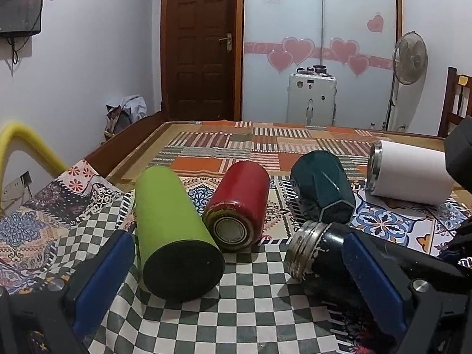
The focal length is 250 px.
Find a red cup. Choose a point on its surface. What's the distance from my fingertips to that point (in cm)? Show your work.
Where the fingertips would meet: pixel (237, 227), depth ≈ 13.1 cm
Red cup: pixel (237, 210), depth ≈ 22.3 cm
Forward = object depth - fingertip depth = 22.3 - 13.1 = 9.2 cm
Right of the fingertips ≈ 0.0 cm
Down from the fingertips ≈ 0.9 cm
Distance = √(forward² + right² + down²) = √(9.2² + 0.0² + 0.9²) = 9.2 cm
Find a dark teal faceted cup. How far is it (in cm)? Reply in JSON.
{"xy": [322, 191], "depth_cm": 26.0}
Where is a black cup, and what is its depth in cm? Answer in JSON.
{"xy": [316, 257], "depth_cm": 16.1}
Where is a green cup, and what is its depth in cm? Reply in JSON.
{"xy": [174, 236], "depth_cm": 16.8}
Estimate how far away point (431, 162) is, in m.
0.27
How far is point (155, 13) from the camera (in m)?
2.40
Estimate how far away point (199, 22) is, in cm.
243.6
